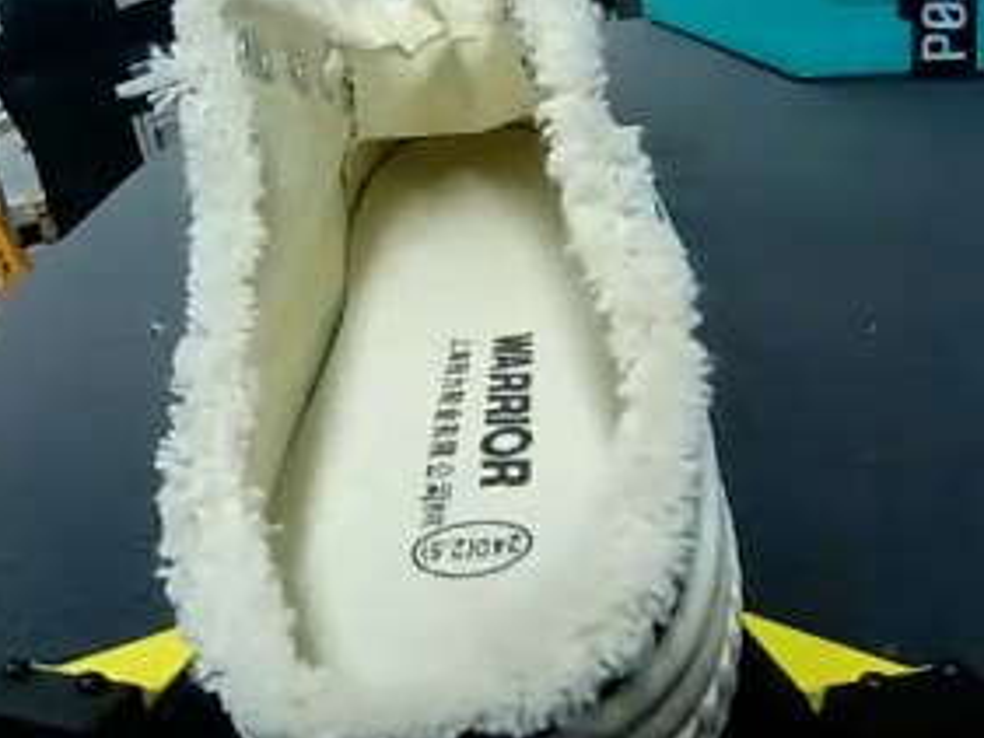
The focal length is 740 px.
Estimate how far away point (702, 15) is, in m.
0.527
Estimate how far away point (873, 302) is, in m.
0.183
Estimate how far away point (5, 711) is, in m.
0.067
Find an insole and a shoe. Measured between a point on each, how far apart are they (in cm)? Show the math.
Insole: at (453, 431), depth: about 10.8 cm
Shoe: at (453, 554), depth: about 8.8 cm
Gap across the image: about 1.3 cm
Depth gap = 10.8 - 8.8 = 2.0 cm
Distance = sqrt(gap across the image^2 + depth gap^2) = sqrt(1.3^2 + 2.0^2) = 2.4 cm
